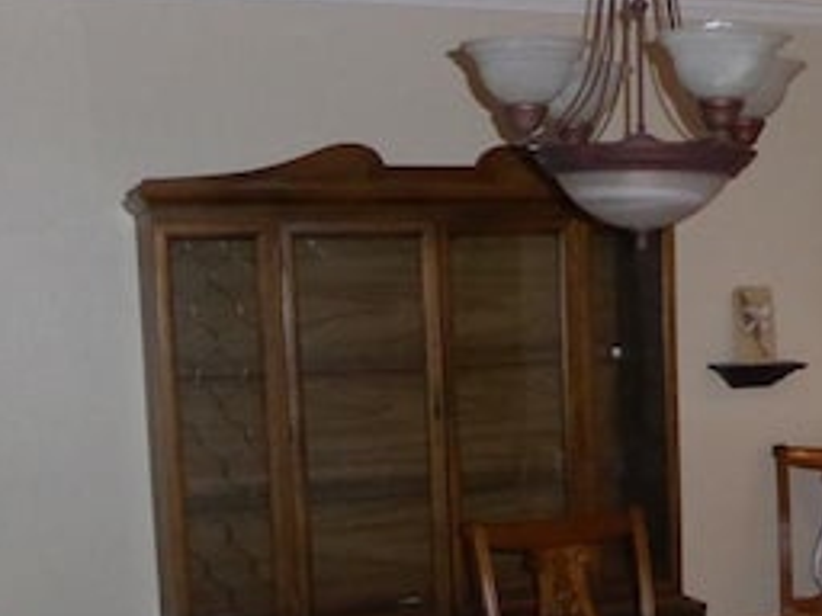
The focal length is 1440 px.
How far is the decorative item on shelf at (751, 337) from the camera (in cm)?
437.1
